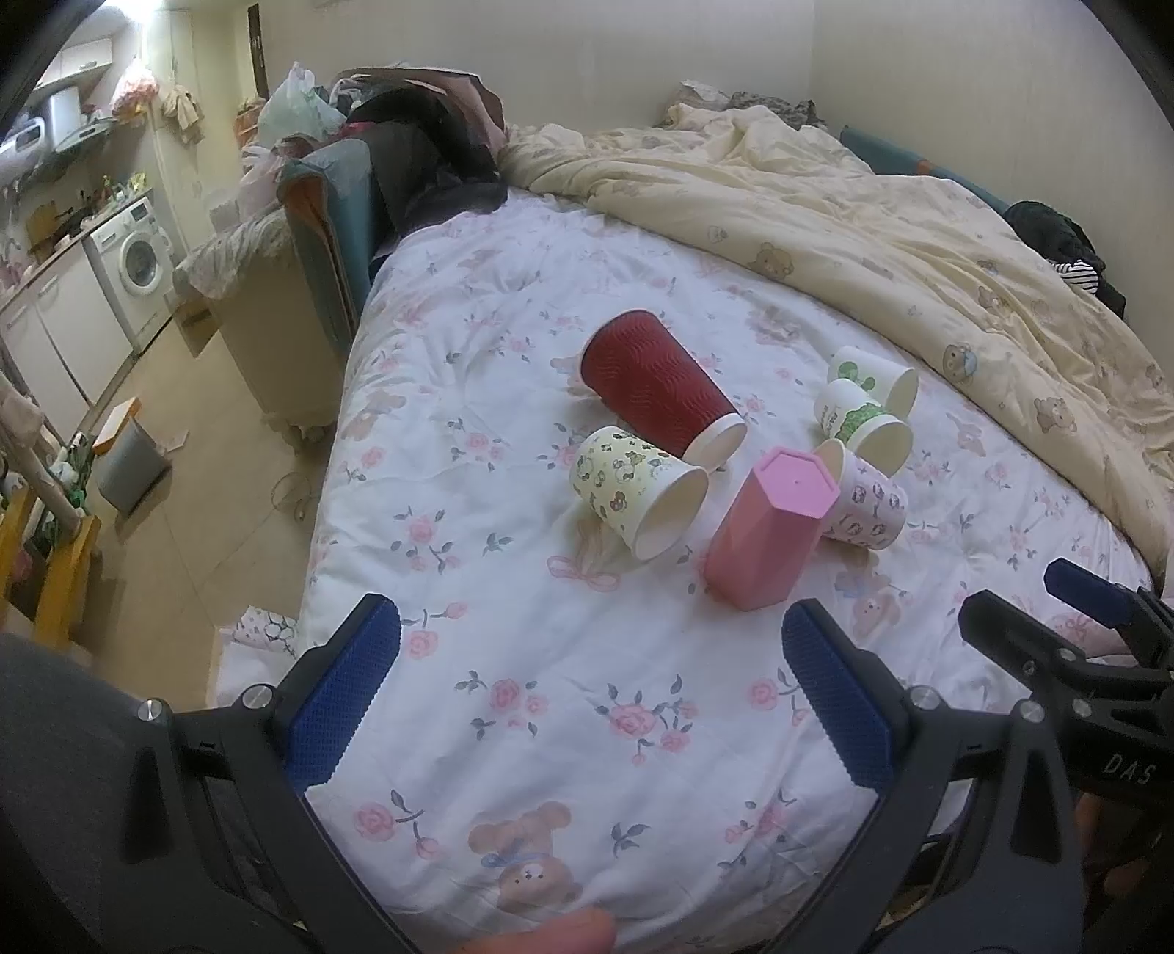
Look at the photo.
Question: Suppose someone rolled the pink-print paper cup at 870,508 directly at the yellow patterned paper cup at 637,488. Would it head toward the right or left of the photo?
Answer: left

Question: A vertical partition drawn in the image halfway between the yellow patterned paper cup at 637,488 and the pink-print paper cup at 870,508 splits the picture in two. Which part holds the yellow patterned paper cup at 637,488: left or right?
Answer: left

